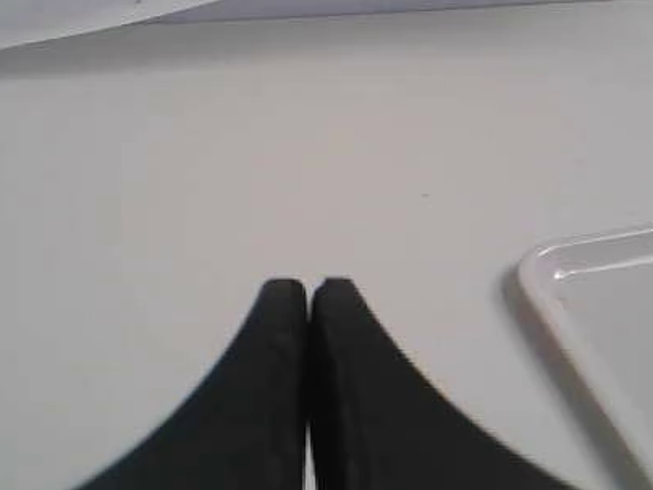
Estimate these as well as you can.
**Question:** Hey, which is nearer the camera, the spot at [115, 20] or the spot at [500, 356]? Answer in a sentence.
**Answer:** That would be the spot at [500, 356].

**Question:** I'd like the distance from the camera to the spot at [361, 99]. Give it in cm. Answer in a sentence.
**Answer:** I'd say 55.3 cm.

**Question:** Find the real distance, not the image one, between the spot at [102, 15] and the spot at [361, 99]. Give it in cm. Tell me briefly.
**Answer:** Roughly 21.8 cm.

